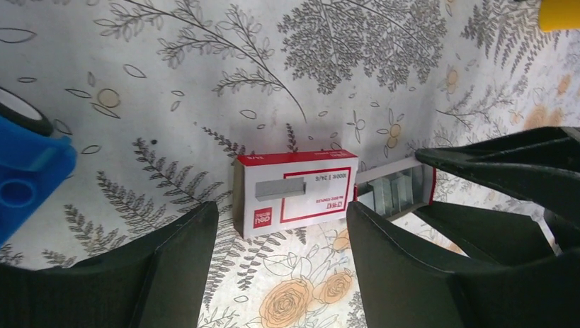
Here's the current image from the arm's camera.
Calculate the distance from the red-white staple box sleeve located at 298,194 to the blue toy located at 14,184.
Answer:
111 mm
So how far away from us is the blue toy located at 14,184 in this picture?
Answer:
92 mm
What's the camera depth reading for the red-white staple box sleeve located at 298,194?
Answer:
158 mm
